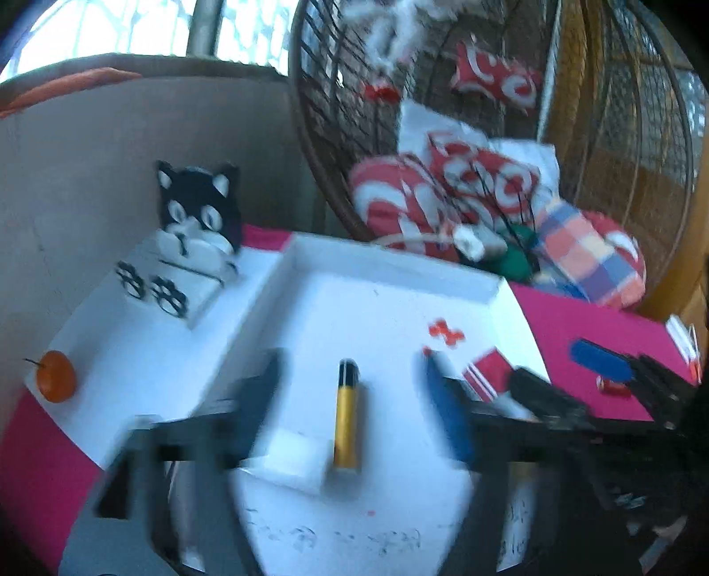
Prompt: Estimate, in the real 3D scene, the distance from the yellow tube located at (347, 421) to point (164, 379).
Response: approximately 0.147 m

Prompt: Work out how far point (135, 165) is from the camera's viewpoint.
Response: approximately 0.234 m

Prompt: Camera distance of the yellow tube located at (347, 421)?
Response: approximately 0.166 m

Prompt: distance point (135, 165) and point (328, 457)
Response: approximately 0.371 m

